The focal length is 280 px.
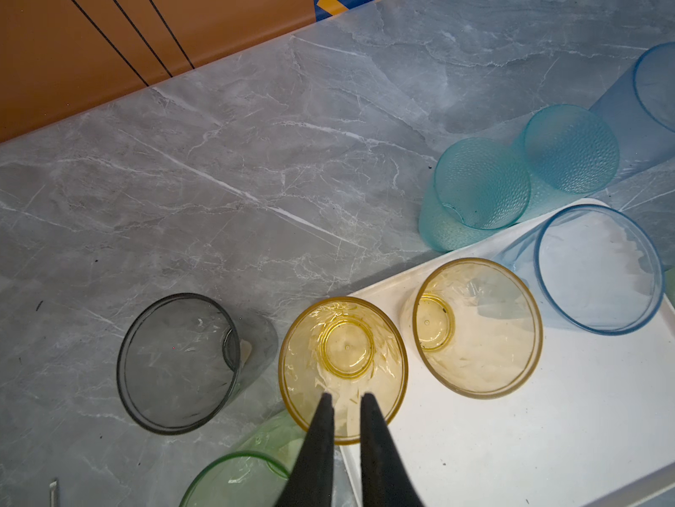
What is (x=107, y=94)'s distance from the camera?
428 mm

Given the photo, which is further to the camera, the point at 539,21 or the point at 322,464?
the point at 539,21

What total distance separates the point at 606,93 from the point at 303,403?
352 mm

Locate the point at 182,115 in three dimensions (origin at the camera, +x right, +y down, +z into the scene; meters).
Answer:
(-0.214, -0.179, 0.400)

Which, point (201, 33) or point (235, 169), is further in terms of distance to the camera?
point (201, 33)

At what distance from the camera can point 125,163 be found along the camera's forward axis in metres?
0.390

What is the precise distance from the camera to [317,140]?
0.378 metres

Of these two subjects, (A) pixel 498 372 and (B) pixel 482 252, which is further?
(B) pixel 482 252

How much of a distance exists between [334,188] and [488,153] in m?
0.183

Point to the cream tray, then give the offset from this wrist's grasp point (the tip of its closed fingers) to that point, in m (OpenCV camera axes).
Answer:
[567, 430], offset (0.235, 0.121, 0.192)

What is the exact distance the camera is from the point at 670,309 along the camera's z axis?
0.294 meters

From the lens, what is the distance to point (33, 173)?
15.62 inches

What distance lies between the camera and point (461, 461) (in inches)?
11.36

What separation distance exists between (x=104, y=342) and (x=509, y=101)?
58.1cm

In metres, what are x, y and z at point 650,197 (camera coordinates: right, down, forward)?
(0.384, -0.064, 0.332)

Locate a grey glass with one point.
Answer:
[179,364]

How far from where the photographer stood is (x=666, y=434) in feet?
0.915

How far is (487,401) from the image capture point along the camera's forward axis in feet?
0.976

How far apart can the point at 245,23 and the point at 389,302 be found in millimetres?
421
